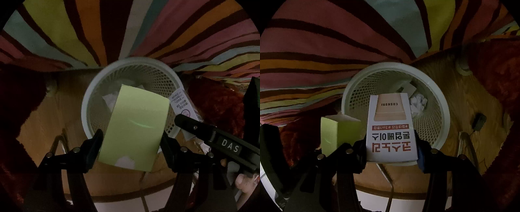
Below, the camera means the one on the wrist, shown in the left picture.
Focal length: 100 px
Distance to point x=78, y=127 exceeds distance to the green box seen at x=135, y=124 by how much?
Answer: about 0.318 meters
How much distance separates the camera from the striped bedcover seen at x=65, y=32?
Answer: about 0.060 meters
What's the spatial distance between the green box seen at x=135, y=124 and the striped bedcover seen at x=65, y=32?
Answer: about 0.111 meters
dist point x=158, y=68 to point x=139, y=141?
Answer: about 0.170 meters
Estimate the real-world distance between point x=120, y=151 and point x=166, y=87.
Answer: about 0.226 meters
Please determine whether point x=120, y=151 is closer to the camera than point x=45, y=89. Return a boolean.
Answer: true
